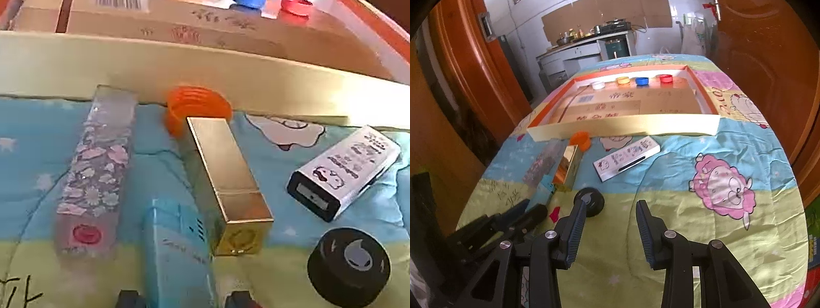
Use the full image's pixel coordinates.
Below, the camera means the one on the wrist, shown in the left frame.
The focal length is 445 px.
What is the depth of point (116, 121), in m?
0.171
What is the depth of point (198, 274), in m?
0.132
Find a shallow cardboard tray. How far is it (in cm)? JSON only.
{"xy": [191, 76], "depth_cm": 20.7}
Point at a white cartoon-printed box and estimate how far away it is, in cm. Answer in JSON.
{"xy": [343, 173], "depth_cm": 18.8}
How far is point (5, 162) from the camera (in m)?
0.162
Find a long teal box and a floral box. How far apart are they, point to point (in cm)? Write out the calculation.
Long teal box: pixel (180, 263), depth ≈ 13.3 cm
Floral box: pixel (97, 177), depth ≈ 14.4 cm
Gap across the image ≈ 3.8 cm
Depth gap = 14.4 - 13.3 = 1.1 cm
Distance = sqrt(gap across the image^2 + depth gap^2) = sqrt(3.8^2 + 1.1^2) = 4.0 cm
